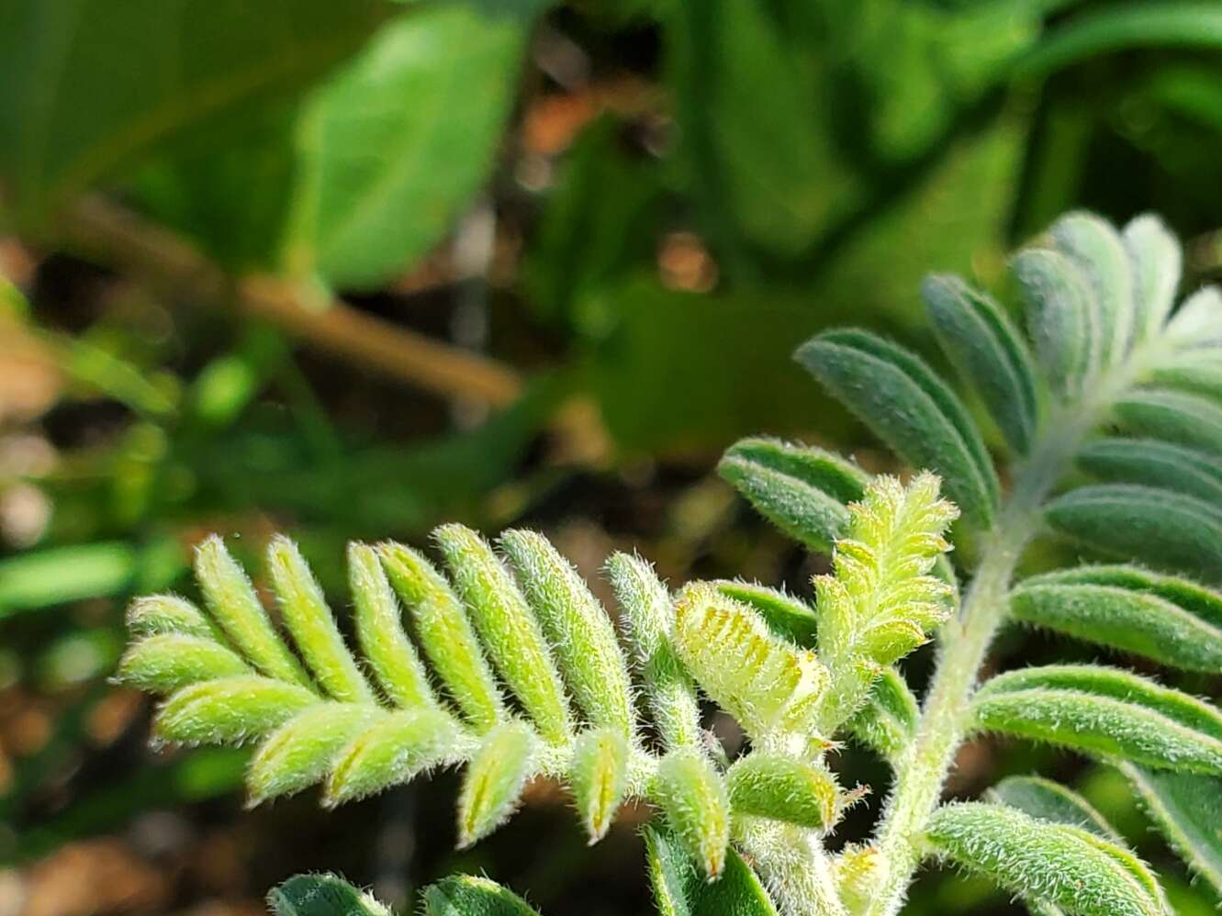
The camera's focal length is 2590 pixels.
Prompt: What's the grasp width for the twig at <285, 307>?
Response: 0.4 centimetres.

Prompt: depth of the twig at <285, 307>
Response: 22.3 centimetres.

